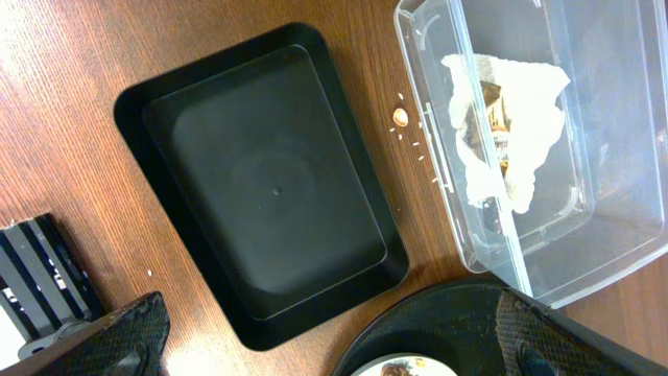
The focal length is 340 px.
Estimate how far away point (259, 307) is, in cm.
36.6
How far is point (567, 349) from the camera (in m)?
0.067
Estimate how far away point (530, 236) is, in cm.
42.1
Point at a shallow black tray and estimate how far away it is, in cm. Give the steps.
Pixel: (237, 125)
Endpoints: (210, 56), (317, 324)
Apparent span = √((317 - 210)² + (324 - 56)²) = 289 px
True span ≈ 28.1 cm
Distance from the camera = focal length × true span / apparent span = 340 × 28.1 / 289 = 33.1 cm
